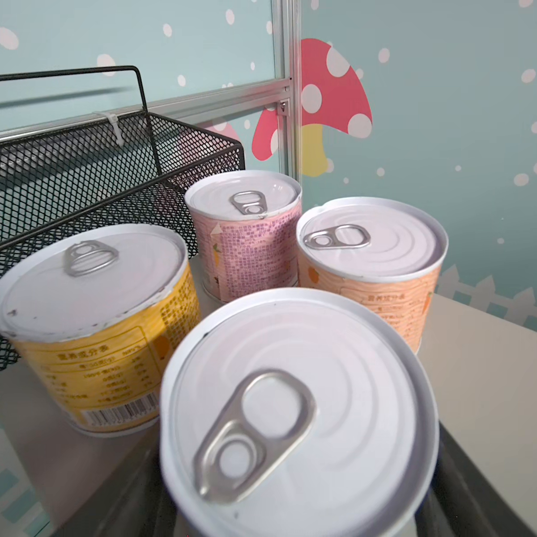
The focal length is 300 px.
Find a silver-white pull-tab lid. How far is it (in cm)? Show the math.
Position in the image: (233, 433)
Edges: (219, 414), (281, 461)
Apparent size = sqrt((281 - 219)^2 + (461 - 414)^2) = 78 px
Physical size ≈ 1.9 cm
Depth = focal length * physical size / apparent size = 300 * 1.9 / 78 = 7.3 cm
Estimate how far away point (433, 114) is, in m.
0.479
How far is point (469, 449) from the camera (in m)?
0.129
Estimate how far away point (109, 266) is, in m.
0.134
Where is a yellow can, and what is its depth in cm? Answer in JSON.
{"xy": [93, 306], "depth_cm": 11.3}
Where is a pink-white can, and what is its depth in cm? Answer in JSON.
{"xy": [245, 206], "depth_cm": 18.1}
